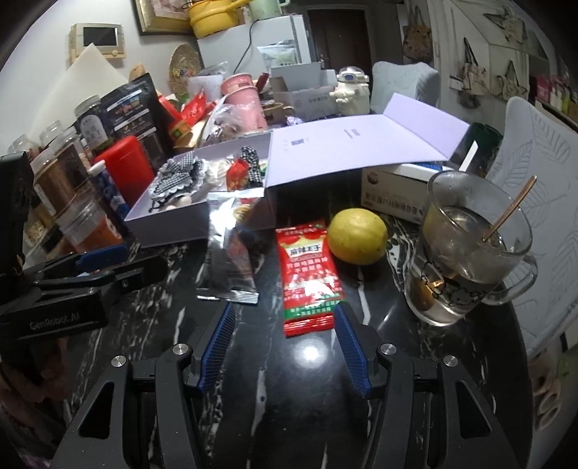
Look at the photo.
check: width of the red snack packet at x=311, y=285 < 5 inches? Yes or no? Yes
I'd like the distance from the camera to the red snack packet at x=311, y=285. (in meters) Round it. 0.20 meters
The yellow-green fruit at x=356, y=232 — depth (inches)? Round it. 7 inches
